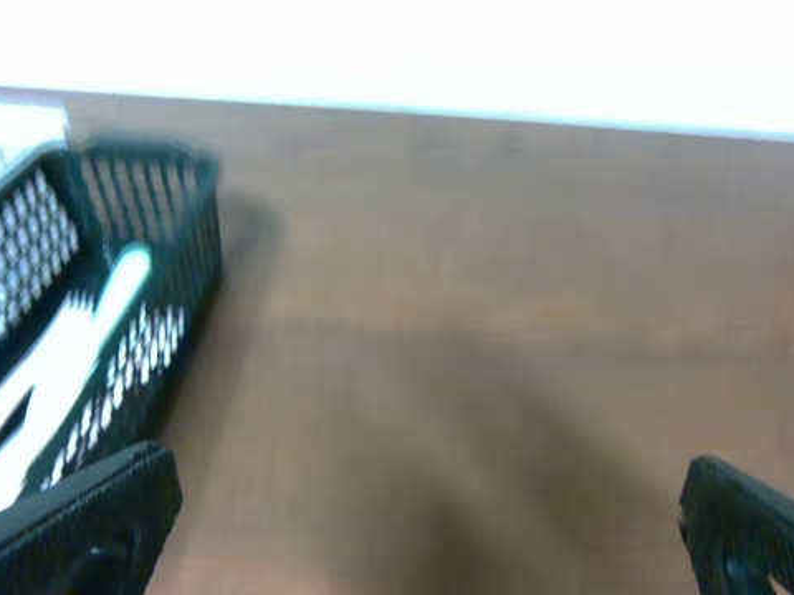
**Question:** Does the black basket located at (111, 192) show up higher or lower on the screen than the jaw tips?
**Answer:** higher

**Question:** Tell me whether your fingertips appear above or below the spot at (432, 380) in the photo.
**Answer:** below

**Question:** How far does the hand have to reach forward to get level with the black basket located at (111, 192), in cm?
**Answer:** 30.2 centimeters

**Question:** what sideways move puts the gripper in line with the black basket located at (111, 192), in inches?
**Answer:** left: 8.9 inches

